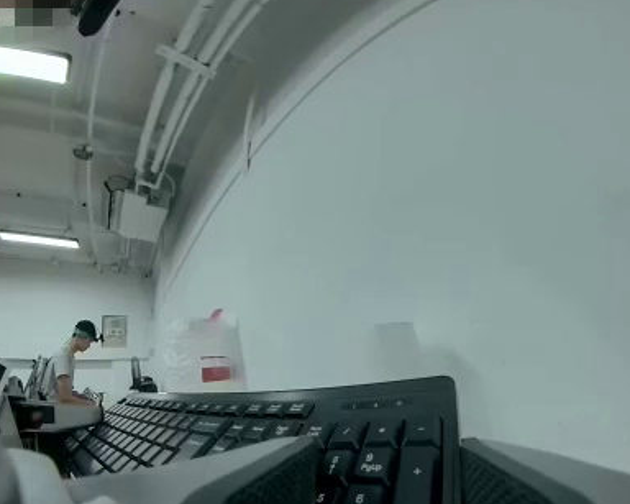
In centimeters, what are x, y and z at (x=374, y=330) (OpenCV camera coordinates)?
(8.4, 11.3, 34.1)

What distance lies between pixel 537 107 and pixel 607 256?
0.32 metres

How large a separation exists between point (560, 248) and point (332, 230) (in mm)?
546

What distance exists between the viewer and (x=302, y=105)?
1.08m

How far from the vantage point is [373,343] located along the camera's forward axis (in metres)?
0.34

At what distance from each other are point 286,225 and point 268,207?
0.657 feet

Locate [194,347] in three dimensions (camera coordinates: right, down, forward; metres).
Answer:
(-0.502, 0.355, 0.957)

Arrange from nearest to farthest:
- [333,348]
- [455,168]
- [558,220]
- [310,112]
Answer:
1. [558,220]
2. [455,168]
3. [333,348]
4. [310,112]

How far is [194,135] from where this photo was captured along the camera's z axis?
2.67 metres

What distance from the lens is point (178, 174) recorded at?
9.839ft

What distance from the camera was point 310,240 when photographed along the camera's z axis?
77.8cm

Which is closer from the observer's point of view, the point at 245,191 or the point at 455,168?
the point at 455,168

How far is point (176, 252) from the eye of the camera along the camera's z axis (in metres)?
2.87

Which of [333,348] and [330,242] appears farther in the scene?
[330,242]

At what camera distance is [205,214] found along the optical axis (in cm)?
194.2

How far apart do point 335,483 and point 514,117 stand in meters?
0.61

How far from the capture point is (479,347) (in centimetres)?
32.8

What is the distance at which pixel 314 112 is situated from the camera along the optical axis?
0.98 m

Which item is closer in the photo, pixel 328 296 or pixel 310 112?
pixel 328 296

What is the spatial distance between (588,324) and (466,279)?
215 millimetres

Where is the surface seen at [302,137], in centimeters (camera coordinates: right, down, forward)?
(-6.0, -45.0, 99.7)

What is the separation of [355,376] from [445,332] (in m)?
0.25

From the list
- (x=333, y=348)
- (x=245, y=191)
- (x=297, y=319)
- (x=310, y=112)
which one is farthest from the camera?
(x=245, y=191)
